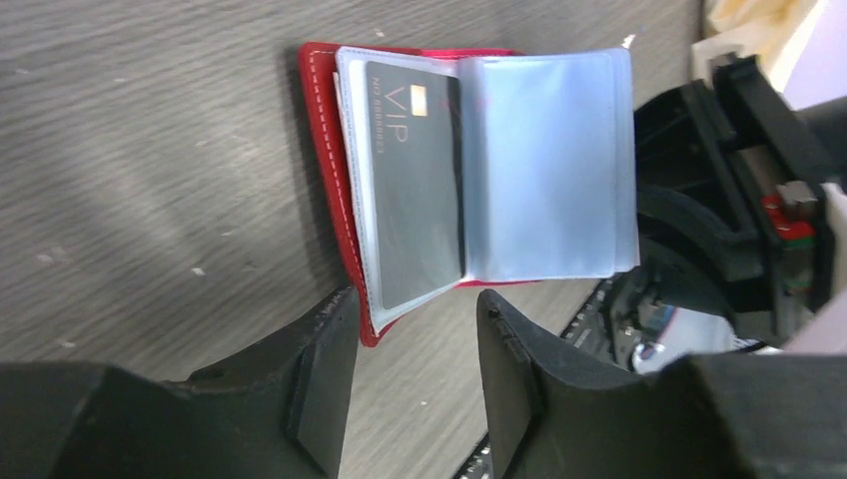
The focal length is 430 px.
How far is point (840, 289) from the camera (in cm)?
13.8
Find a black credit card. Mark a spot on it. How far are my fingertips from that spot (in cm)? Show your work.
Where the fingertips would meet: at (416, 294), depth ≈ 14.9 cm
Black credit card: at (413, 95), depth ≈ 15.9 cm
Ahead = object depth - fingertip depth = 15.9 - 14.9 = 1.0 cm
Right of the fingertips ≈ -0.1 cm
Down from the fingertips ≈ -7.2 cm
Total distance = √(ahead² + right² + down²) = √(1.0² + (-0.1)² + (-7.2)²) = 7.3 cm
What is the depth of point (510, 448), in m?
0.087
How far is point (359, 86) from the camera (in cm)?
14.1
